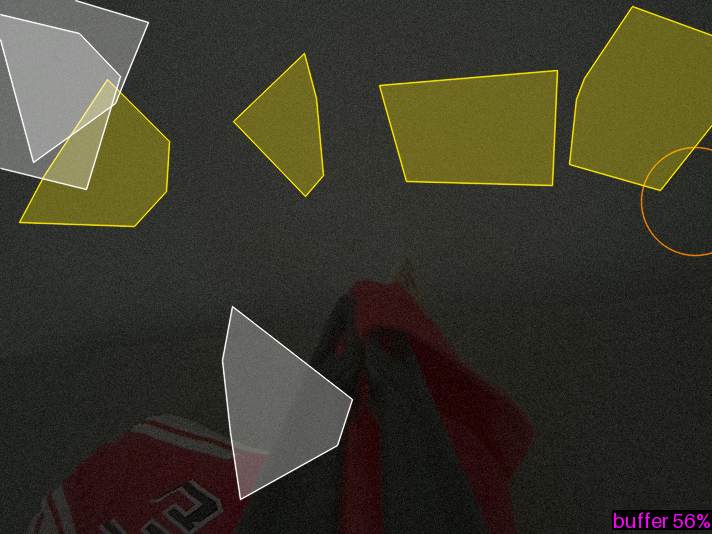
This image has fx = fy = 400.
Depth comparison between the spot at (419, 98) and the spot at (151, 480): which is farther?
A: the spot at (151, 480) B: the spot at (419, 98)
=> B
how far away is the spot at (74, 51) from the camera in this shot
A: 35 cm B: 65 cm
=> A
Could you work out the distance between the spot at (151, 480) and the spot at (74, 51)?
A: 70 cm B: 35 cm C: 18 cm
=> B
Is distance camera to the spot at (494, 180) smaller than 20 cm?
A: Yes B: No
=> B
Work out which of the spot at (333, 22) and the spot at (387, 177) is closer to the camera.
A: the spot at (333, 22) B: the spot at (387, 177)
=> A
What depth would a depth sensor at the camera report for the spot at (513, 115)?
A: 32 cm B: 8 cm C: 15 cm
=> A
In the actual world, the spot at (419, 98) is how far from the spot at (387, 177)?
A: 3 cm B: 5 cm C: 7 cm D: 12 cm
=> C
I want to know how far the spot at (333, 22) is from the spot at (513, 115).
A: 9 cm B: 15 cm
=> B
